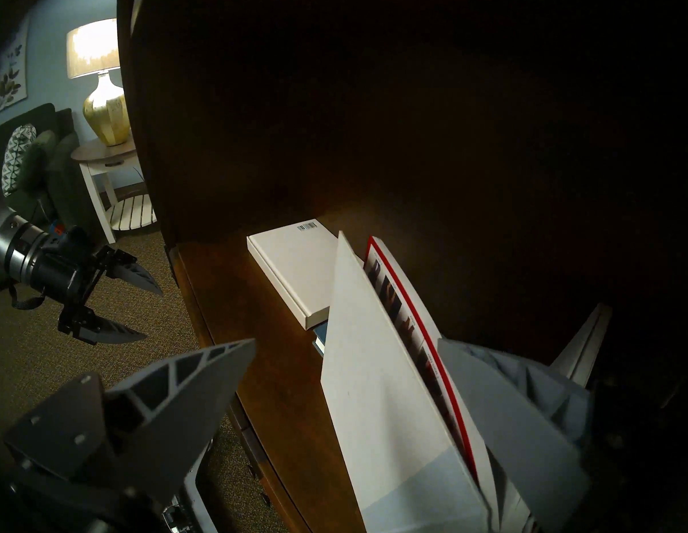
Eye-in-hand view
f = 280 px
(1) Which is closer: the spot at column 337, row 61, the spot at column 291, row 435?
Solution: spot at column 291, row 435
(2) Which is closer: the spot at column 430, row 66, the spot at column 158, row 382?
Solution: spot at column 158, row 382
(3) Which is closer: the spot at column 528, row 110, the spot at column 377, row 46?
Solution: spot at column 528, row 110
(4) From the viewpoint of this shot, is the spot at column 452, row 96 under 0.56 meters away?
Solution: yes
